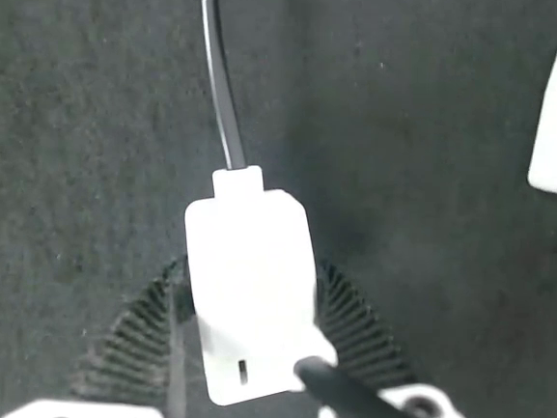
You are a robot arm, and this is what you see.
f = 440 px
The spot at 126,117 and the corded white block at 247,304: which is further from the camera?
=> Probably the spot at 126,117.
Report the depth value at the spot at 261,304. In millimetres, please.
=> Estimated at 104 millimetres.
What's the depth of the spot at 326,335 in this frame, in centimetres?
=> I'd estimate 10 centimetres.
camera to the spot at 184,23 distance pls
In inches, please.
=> About 5 inches.
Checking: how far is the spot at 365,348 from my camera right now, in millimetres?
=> I'd estimate 94 millimetres.
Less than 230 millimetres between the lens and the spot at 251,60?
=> Yes.
